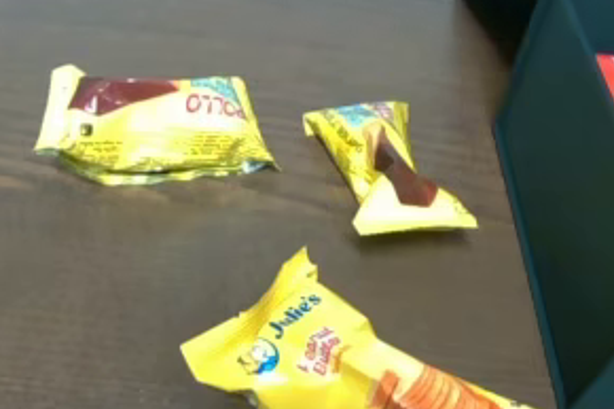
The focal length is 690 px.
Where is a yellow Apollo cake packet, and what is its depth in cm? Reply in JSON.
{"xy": [134, 128], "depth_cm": 29.9}
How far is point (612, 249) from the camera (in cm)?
23.4
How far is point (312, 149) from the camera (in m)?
0.34
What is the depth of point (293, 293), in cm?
24.1
